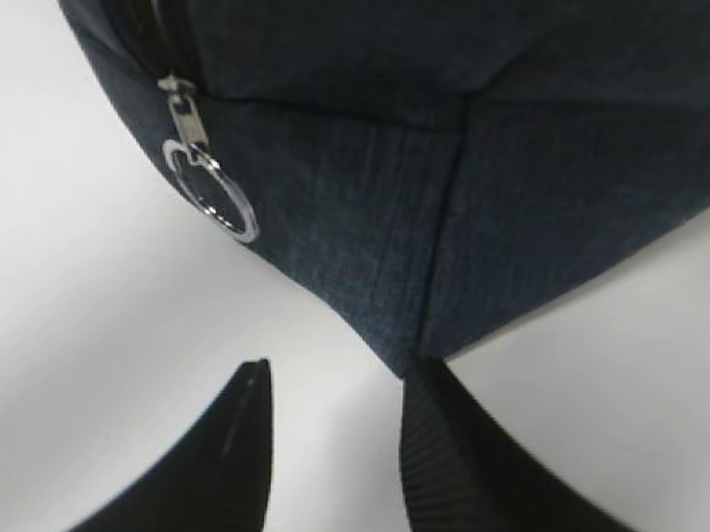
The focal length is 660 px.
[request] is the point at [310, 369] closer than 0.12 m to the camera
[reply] no
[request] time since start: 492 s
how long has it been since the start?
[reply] 492 seconds
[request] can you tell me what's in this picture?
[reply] a dark fabric item with a zipper and a ring-shaped pull lies on a pale surface, with two black gripper fingers reaching in from the bottom.
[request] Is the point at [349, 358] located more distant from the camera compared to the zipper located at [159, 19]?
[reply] yes
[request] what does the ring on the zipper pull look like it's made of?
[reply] shiny silvery metal
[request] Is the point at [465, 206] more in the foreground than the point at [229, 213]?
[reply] yes
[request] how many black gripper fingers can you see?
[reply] there are two gripper fingers.
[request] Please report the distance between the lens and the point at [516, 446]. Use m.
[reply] approx. 0.088 m
